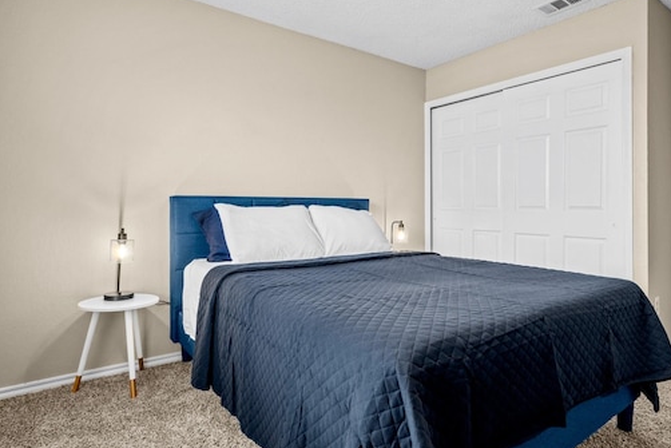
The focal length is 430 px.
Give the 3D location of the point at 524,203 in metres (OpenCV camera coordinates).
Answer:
(1.65, -0.18, 3.62)

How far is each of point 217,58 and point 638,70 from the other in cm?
301

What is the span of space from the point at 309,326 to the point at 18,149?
2148 millimetres

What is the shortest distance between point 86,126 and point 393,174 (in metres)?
2.62

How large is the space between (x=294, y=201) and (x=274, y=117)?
2.29 feet

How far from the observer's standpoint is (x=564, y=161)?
331 centimetres

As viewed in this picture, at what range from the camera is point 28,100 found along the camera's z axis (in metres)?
2.49

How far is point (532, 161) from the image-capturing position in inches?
139

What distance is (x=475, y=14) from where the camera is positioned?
3164mm

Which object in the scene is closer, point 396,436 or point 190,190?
point 396,436

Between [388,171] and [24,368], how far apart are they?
10.1 feet

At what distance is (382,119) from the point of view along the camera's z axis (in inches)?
162

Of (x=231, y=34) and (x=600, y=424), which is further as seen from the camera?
(x=231, y=34)

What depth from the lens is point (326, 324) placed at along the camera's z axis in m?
1.34

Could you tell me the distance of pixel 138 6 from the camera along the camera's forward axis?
282 cm

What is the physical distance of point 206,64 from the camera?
122 inches

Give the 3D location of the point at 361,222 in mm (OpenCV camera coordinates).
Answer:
(202, -13, 3225)

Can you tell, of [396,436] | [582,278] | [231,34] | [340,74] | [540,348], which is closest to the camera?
[396,436]

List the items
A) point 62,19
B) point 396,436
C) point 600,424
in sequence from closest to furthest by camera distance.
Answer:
point 396,436 → point 600,424 → point 62,19

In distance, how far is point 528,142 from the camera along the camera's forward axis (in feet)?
11.7

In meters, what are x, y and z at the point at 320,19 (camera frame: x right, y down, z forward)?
(-0.12, -1.61, 3.28)

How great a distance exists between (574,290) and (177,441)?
1.82 m

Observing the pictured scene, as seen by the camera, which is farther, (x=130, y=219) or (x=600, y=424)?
(x=130, y=219)
